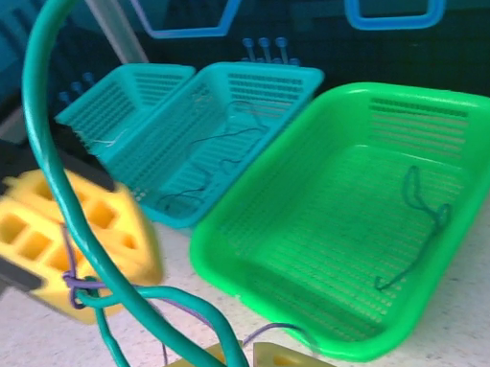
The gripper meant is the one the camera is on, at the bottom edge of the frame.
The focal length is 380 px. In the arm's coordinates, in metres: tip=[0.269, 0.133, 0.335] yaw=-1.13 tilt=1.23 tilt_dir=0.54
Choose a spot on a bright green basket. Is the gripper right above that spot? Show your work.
Bright green basket: pixel (308, 238)
Going straight down, the gripper lands at: (250, 359)
Gap right in the picture ≈ -0.007 m, after correcting for the viewing angle (in raw pixels, the point is right of the landing spot)
Gap up in the picture ≈ 0.294 m
Picture right, in the arm's axes = (cos(yaw), sin(yaw)) = (cos(-1.13), sin(-1.13)) = (0.427, -0.904)
Picture up, in the arm's axes = (-sin(yaw), cos(yaw)) = (0.904, 0.427)
Move = gap right × picture right + gap up × picture up = -0.007 × (0.427, -0.904) + 0.294 × (0.904, 0.427) = (0.263, 0.132) m
New position = tip + move = (0.269, 0.133) + (0.263, 0.132) = (0.532, 0.265) m
Distance to move = √(0.263² + 0.132²) = 0.294 m
Lined up (within 0.02 m)? 0.294 ≥ 0.02, so no
